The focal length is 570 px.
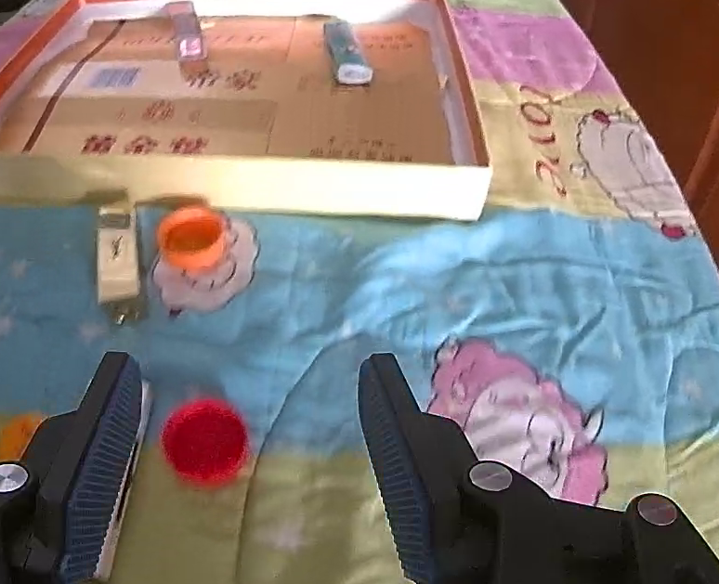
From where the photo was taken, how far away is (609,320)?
24.5 cm

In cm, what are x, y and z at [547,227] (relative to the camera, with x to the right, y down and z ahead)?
(9.6, -3.0, 27.9)

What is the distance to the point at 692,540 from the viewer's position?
0.226ft

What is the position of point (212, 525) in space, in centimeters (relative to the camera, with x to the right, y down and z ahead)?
(-4.7, 8.1, 18.0)

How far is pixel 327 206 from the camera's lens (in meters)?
0.272

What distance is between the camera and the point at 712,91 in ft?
1.911

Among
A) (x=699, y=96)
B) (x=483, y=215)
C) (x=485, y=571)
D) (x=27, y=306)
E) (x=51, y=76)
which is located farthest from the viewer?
(x=699, y=96)

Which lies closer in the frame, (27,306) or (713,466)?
(713,466)

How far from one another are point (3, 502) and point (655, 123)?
2.854 ft

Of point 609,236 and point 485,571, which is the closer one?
point 485,571

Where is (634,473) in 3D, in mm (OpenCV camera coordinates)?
(110, 73, 201)

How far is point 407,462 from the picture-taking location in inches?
3.54

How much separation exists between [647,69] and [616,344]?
68.5 centimetres

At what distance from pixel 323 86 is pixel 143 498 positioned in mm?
261

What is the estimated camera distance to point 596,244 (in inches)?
10.85

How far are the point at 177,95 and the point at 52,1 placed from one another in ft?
0.898

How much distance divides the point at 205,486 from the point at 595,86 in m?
0.365

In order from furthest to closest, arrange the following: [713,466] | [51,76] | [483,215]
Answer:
[51,76] > [483,215] > [713,466]

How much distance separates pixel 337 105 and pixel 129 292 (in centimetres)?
17.8

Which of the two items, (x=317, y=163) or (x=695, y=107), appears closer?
(x=317, y=163)

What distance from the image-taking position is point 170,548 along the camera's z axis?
17.4cm

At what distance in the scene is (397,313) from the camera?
0.241 meters

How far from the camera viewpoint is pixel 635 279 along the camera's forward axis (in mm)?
262
